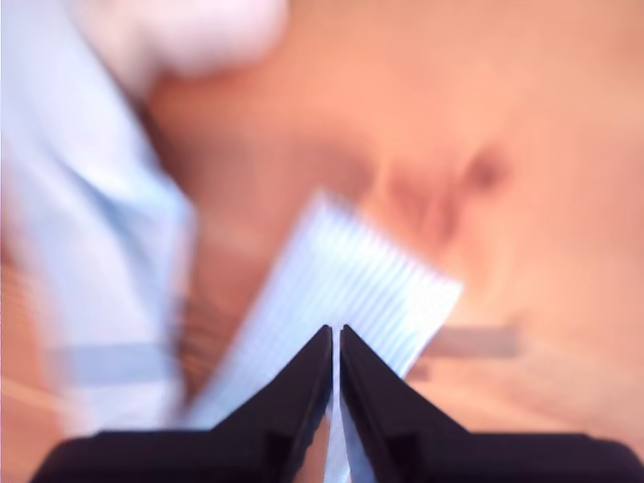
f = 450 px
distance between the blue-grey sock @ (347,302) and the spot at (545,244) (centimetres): 8.5
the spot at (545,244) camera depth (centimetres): 18.8
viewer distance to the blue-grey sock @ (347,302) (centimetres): 18.9
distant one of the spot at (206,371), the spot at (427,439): spot at (206,371)
